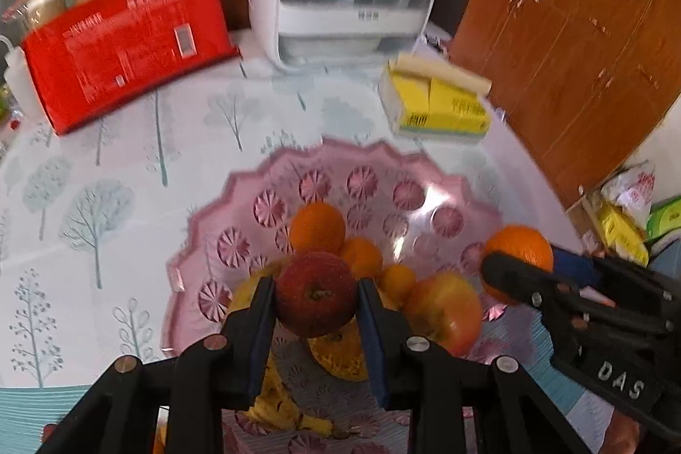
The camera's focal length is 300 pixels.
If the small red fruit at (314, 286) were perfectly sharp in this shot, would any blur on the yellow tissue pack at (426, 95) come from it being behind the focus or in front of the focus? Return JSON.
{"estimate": "behind the focus"}

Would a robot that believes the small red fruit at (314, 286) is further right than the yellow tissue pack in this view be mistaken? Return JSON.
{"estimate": "yes"}

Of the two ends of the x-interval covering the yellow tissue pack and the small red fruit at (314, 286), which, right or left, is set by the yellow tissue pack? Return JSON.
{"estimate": "right"}

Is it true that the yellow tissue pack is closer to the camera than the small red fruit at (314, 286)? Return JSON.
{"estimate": "no"}

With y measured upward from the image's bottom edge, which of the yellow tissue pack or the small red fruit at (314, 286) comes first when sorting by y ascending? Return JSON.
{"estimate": "the small red fruit"}

